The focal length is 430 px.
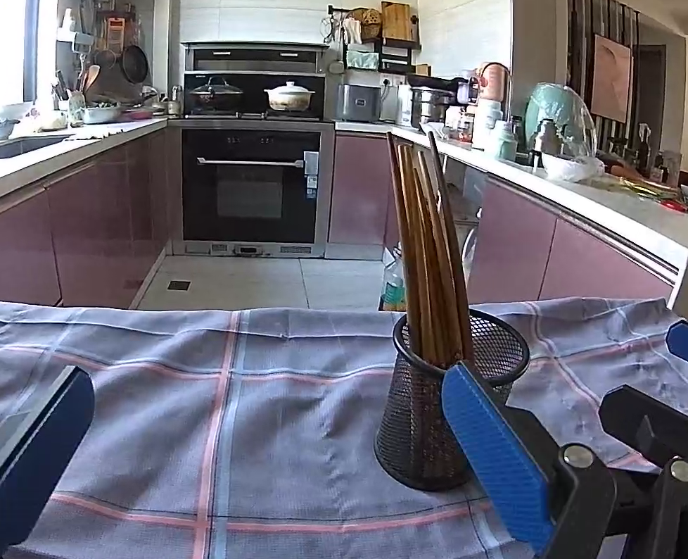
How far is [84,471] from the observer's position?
8.84 inches

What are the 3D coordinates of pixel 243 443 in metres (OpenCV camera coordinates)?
(-0.067, 0.116, 0.282)

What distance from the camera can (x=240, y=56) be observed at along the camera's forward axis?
240.1cm

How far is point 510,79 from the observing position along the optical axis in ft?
5.33

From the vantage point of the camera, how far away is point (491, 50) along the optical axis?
5.721 feet

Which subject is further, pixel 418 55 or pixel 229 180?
pixel 418 55

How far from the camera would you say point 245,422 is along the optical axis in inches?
11.93

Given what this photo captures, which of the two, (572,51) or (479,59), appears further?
(572,51)

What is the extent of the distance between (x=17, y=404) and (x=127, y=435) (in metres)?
0.10

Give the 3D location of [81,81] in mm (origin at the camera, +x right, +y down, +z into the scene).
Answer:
(-1325, -1022, 1762)

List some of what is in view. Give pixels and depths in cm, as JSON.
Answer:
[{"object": "checked cloth", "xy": [152, 464], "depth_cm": 24.8}]

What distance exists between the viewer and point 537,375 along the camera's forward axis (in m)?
0.39

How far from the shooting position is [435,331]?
28.2 centimetres

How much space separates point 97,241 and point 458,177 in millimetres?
1369

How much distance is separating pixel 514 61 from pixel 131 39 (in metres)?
2.24

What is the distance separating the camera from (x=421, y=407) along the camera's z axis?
249mm

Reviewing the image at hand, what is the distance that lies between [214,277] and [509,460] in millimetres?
2207

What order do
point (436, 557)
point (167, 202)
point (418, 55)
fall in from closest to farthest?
point (436, 557) < point (167, 202) < point (418, 55)
